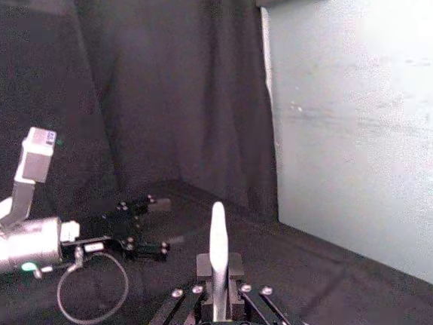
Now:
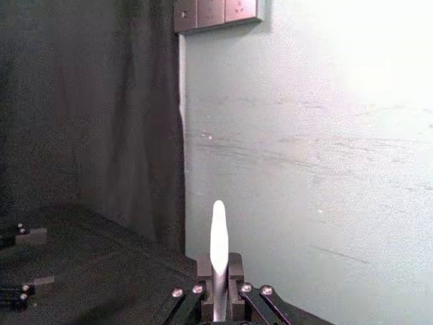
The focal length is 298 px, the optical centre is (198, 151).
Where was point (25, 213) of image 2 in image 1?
[141, 186]
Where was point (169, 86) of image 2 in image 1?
[254, 61]
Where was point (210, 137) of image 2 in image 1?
[300, 109]
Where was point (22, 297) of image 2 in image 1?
[163, 251]
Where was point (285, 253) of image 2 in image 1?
[387, 223]
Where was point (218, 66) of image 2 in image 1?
[305, 35]
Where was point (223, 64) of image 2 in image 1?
[310, 32]
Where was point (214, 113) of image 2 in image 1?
[303, 83]
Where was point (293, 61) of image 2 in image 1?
[393, 17]
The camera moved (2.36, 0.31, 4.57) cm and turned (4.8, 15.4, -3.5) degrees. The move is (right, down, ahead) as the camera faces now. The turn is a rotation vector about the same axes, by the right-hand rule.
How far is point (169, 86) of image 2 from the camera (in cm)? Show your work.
In image 1: (254, 61)
Lens distortion: small
Corrected for the turn = (254, 61) rotated by (-4.8, -15.4, 3.5) degrees = (177, 90)
Parallax in x = 177 - 169 = 8 px, too small to triangulate
Estimated depth ~ 86.3 cm
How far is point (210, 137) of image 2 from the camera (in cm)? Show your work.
In image 1: (300, 109)
Lens distortion: small
Corrected for the turn = (300, 109) rotated by (-4.8, -15.4, 3.5) degrees = (217, 139)
Parallax in x = 217 - 210 = 7 px, too small to triangulate
Estimated depth ~ 86.0 cm
